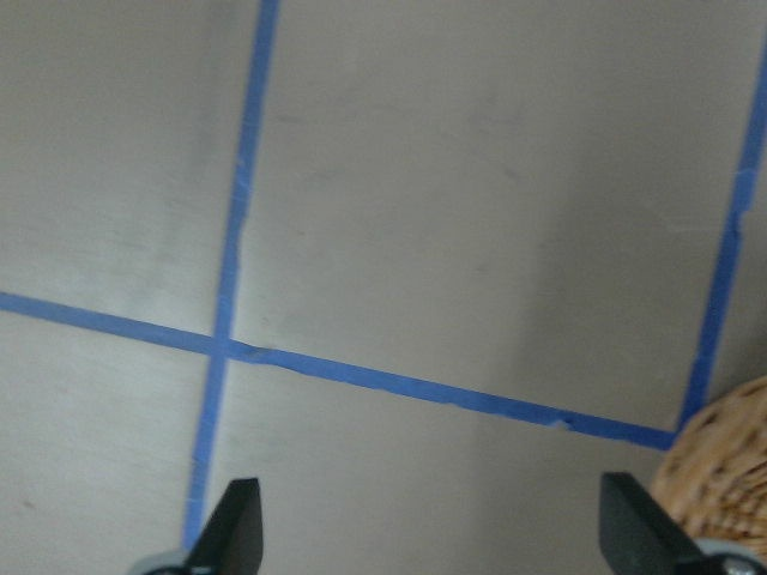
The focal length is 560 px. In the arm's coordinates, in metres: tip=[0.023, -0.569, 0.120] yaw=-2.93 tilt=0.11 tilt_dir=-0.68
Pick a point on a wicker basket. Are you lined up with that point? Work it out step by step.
Wicker basket: pixel (710, 484)
Where the gripper would land: (427, 394)
Gap right in the image ≈ 0.103 m
Gap up in the image ≈ -0.018 m
Image right, in the arm's axes = (cos(yaw), sin(yaw)) = (cos(-2.93), sin(-2.93)) = (-0.978, -0.210)
Image up, in the arm's axes = (-sin(yaw), cos(yaw)) = (0.210, -0.978)
Move = gap right × image right + gap up × image up = 0.103 × (-0.978, -0.210) + (-0.018) × (0.210, -0.978) = (-0.105, -0.004) m
New position = tip + move = (0.023, -0.569) + (-0.105, -0.004) = (-0.082, -0.573) m
Distance to move = √((-0.105)² + (-0.004)²) = 0.105 m
Lined up (within 0.02 m)? 0.105 ≥ 0.02, so no
